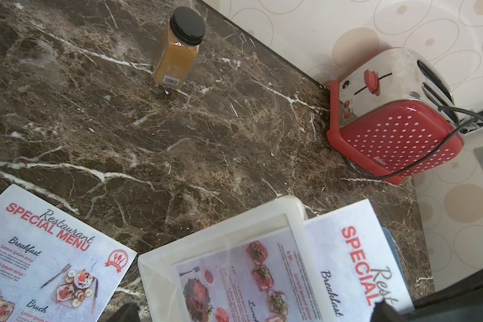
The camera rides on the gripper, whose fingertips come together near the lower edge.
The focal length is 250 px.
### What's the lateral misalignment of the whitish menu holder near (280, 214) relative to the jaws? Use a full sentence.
Lining my fingers up with the whitish menu holder near (280, 214) takes a sideways move of 19 mm right.

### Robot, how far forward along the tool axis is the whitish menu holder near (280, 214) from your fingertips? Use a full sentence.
Moving straight along its axis, the tool tip reaches the level of the whitish menu holder near (280, 214) after 84 mm.

